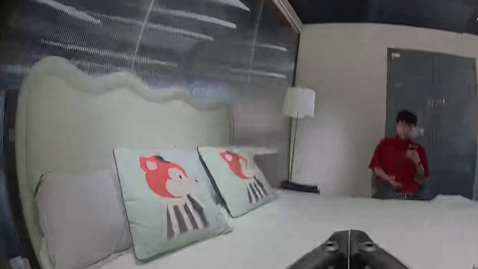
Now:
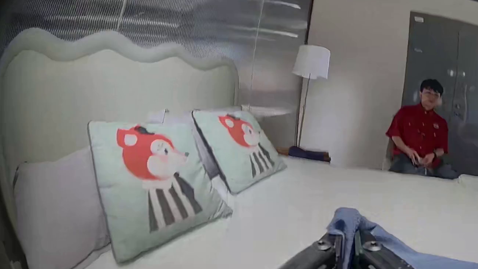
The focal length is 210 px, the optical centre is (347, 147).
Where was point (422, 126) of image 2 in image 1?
[400, 156]
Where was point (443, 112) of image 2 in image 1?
[422, 140]
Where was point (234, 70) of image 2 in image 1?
[230, 112]
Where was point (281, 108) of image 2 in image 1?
[273, 147]
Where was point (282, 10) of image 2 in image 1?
[270, 53]
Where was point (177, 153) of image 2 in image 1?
[188, 178]
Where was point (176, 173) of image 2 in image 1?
[188, 194]
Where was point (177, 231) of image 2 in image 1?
[188, 240]
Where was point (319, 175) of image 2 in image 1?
[310, 203]
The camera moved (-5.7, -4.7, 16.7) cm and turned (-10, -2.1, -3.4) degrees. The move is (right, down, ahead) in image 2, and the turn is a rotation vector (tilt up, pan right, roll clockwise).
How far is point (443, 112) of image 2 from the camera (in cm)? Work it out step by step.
Same point in image 1: (422, 140)
Lens distortion: too large to triangulate
Estimated depth ≈ 262.4 cm
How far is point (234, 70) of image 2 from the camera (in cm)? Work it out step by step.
Same point in image 1: (230, 112)
Lens distortion: too large to triangulate
Estimated depth ≈ 128.6 cm
